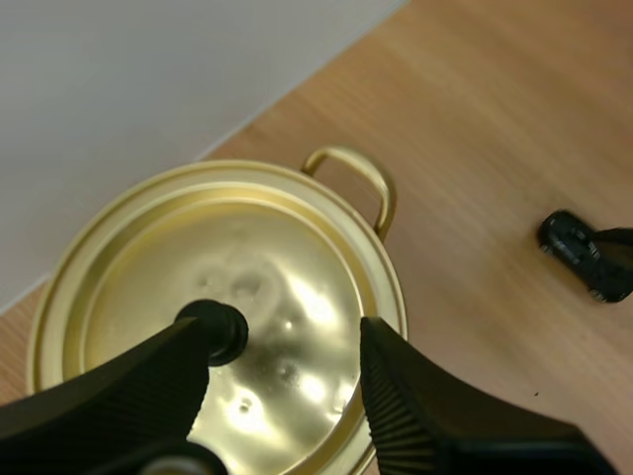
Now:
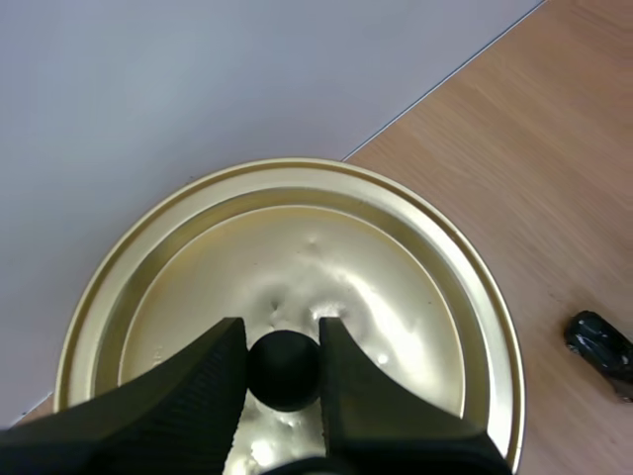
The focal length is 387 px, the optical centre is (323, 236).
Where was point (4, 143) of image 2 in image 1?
out of view
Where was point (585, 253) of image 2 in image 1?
[562, 157]
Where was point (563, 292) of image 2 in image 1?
[538, 195]
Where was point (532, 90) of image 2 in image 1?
out of view
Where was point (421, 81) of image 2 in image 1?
out of view
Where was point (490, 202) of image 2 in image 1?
[463, 108]
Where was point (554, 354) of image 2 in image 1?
[527, 256]
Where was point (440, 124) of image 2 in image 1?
[413, 32]
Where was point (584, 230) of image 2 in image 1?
[562, 134]
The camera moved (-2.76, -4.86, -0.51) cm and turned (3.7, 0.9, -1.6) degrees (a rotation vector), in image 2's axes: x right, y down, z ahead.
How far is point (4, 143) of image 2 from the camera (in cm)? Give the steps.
In image 1: out of view, so can't triangulate
Depth by eye ≈ 15.8 cm
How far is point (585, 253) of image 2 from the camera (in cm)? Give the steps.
In image 1: (562, 157)
Lens distortion: small
Corrected for the turn = (562, 157) rotated by (-3.7, -0.9, 1.6) degrees = (553, 190)
Parallax in y = 190 - 253 = -63 px
Pixels from centre = 190 - 236 = -46 px
Depth = (focal length · move down - pixels from centre · move ahead) / parallax = (387 · (-4.86) - (-46) · (-0.51)) / (-63) = (-1880.82 - 23.46) / (-63) = -1904.28 / (-63) = 30.2 cm
